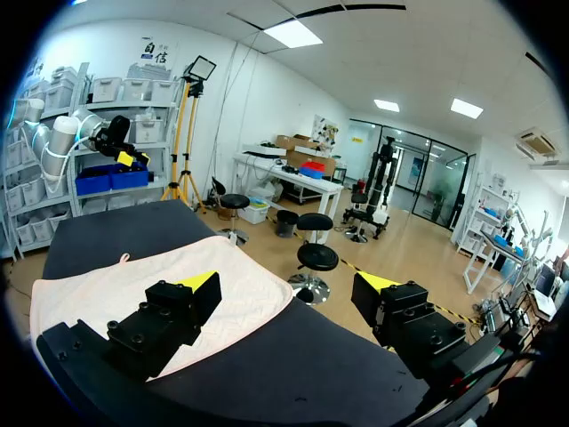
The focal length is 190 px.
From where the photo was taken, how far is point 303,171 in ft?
6.68

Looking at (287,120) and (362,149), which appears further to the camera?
(362,149)

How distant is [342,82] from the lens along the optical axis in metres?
2.79

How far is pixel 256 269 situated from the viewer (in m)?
0.48

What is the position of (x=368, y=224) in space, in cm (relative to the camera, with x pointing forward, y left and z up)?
(289.4, -131.2, -21.3)

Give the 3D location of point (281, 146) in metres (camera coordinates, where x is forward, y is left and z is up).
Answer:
(3.010, 0.127, 1.095)

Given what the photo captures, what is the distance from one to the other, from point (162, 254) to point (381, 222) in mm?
2646

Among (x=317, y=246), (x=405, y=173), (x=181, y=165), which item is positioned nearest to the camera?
(x=317, y=246)

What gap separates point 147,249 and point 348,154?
5.22m

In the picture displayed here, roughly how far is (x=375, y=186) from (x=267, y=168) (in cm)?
158.4

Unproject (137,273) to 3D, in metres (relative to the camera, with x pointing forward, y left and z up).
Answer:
(0.348, 0.394, -0.161)

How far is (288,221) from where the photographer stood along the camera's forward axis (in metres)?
2.06

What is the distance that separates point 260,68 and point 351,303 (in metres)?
3.18

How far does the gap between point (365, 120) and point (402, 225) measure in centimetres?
304.0

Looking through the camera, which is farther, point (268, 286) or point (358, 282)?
point (268, 286)

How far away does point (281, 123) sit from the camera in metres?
2.98

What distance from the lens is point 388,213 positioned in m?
3.63

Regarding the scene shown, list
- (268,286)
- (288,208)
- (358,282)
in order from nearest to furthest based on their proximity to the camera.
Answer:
(358,282) < (268,286) < (288,208)

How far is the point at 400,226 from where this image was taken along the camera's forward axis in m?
3.05

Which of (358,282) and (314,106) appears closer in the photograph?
(358,282)

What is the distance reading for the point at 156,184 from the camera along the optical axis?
5.234 feet

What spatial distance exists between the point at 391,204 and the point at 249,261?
15.654ft

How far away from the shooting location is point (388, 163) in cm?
237.0
